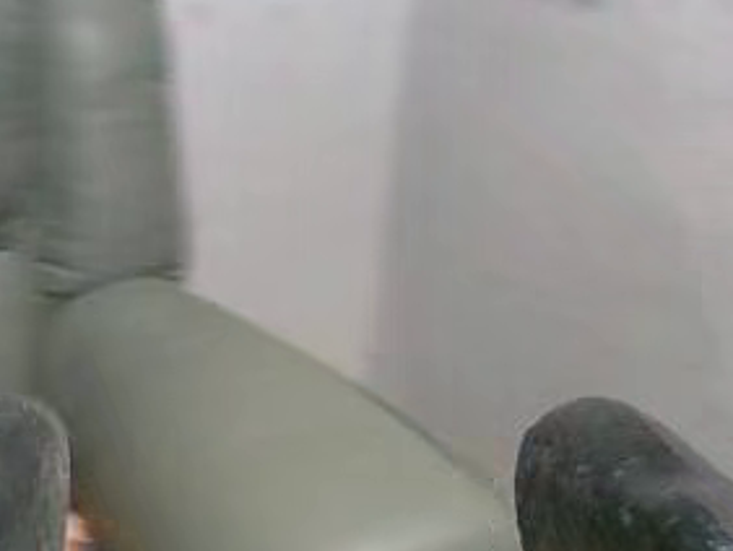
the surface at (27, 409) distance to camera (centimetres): 9
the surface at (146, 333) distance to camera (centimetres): 92
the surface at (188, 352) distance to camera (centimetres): 89
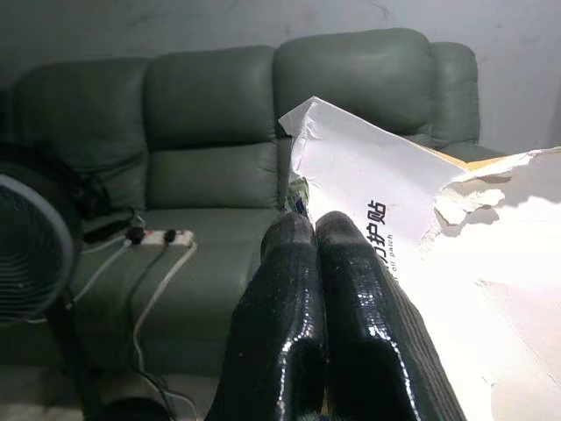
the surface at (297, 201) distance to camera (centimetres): 11
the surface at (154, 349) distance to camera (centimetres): 91
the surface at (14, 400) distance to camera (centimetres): 104
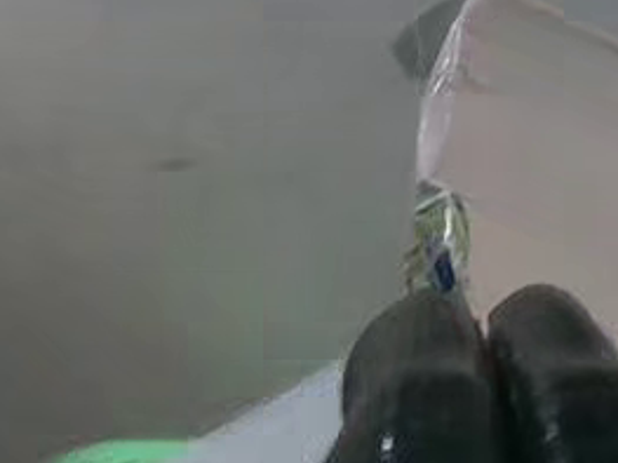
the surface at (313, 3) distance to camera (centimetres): 85
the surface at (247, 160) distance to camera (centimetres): 95
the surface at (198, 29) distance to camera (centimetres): 95
